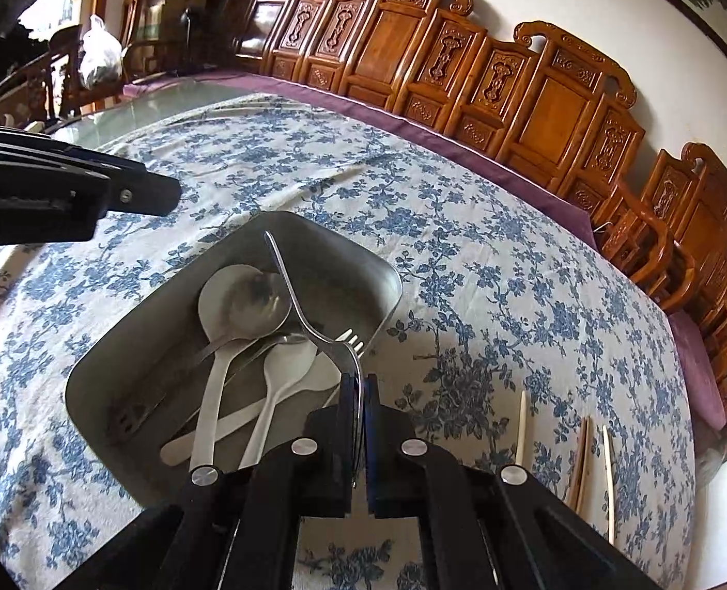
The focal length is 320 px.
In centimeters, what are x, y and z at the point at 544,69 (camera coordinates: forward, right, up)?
(79.9, 66.1, 82.7)

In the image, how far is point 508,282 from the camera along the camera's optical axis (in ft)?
1.12

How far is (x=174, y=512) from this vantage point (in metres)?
0.05

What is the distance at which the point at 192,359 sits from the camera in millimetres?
191

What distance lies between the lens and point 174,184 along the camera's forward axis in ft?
0.40

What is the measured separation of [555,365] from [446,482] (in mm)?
275

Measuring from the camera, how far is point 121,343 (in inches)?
5.59

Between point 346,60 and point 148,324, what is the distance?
1.36 metres

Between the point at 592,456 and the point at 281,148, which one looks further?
the point at 281,148

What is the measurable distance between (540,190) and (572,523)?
1.14m

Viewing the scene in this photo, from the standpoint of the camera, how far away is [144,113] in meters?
0.46

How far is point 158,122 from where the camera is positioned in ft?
1.42

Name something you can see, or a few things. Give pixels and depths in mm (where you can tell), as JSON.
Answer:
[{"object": "spoons", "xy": [241, 299], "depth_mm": 207}, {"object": "metal tray", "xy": [391, 273], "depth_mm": 217}, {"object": "tablecloth", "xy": [463, 247], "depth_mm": 360}, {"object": "steel fork", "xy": [303, 314]}]

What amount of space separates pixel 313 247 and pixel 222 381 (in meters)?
0.12

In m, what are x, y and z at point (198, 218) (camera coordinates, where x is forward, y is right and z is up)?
(0.286, -0.167, 0.079)

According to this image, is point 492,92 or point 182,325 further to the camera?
point 492,92

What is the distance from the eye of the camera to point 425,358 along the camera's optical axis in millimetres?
243

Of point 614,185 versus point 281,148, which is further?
point 614,185
